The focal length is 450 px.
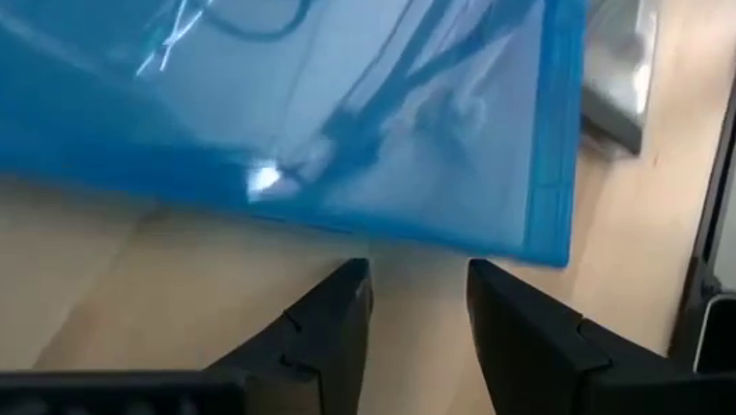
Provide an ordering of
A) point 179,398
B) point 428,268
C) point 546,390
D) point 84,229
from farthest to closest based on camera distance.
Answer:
point 428,268, point 84,229, point 546,390, point 179,398

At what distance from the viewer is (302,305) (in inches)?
3.11

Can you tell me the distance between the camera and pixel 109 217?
0.313 ft

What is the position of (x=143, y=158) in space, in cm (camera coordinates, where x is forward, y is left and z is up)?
(9.8, 4.8, 1.1)

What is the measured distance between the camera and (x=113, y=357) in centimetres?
9.1

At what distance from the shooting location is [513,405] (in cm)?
8.0

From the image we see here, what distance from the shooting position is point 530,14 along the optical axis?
0.551ft

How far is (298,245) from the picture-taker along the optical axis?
0.385ft

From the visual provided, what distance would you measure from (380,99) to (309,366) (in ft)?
0.292

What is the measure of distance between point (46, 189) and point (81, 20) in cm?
3.5

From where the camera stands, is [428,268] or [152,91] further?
[428,268]

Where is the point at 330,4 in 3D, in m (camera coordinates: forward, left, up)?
(0.124, 0.010, 0.056)

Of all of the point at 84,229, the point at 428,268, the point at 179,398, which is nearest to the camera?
the point at 179,398

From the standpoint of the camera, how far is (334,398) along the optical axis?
66mm

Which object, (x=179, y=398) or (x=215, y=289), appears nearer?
(x=179, y=398)

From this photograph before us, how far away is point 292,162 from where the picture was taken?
115 mm

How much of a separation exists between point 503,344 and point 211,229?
0.069 m

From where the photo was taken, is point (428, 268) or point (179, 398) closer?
point (179, 398)

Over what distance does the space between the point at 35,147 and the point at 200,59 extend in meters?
0.038

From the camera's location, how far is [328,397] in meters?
0.063

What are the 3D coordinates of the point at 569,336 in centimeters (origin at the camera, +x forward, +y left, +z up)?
(6.8, -3.1, -2.0)

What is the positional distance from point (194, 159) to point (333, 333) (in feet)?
0.186

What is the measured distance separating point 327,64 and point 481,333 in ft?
0.258
